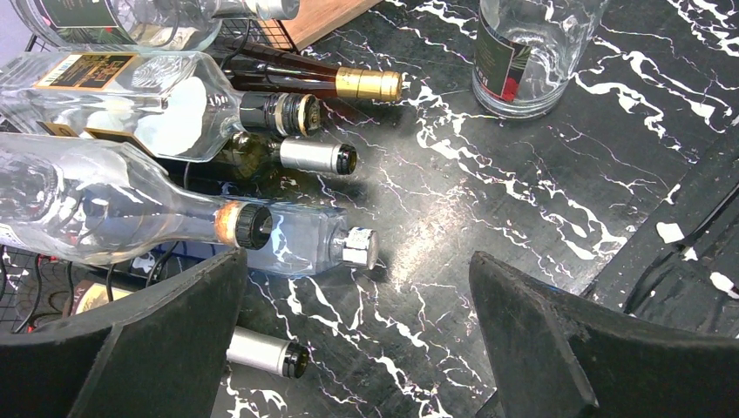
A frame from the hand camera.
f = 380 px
Would the hand remain short of the wine rack located at (262, 33) following a 80 centimeters forward move along its axis?
no
In the left-right direction, how far is the wine rack located at (262, 33) from the fingers, in cm? Reply in plain English.
From here, 12.5 centimeters left.
